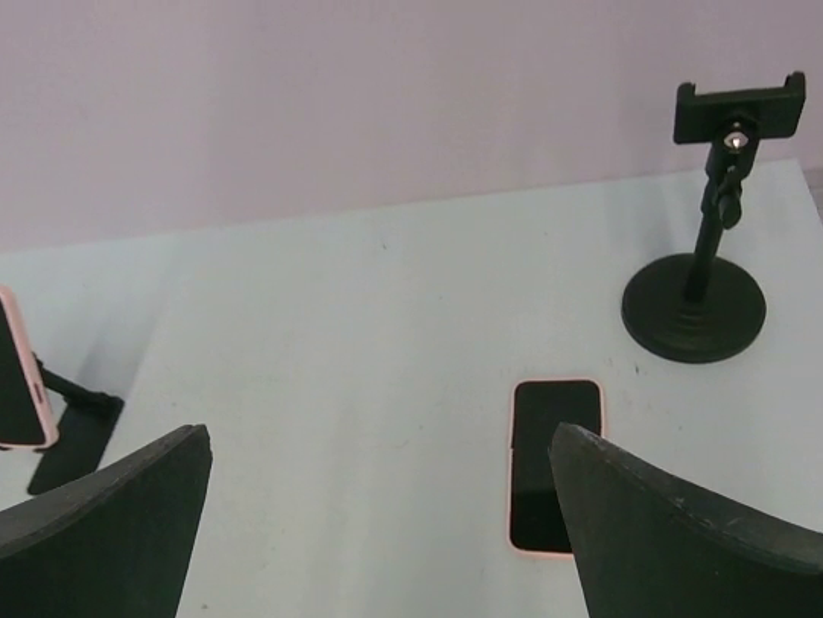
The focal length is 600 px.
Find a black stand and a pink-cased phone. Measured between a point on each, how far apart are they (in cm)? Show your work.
Black stand: pixel (692, 308), depth ≈ 49.8 cm
Pink-cased phone: pixel (9, 308), depth ≈ 49.3 cm
Gap across the image ≈ 57.3 cm
Depth gap = 49.8 - 49.3 = 0.5 cm
Distance = √(gap across the image² + depth gap²) = √(57.3² + 0.5²) = 57.3 cm
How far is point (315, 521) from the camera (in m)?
0.50
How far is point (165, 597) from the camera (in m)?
0.12
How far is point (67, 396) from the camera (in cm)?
60.0
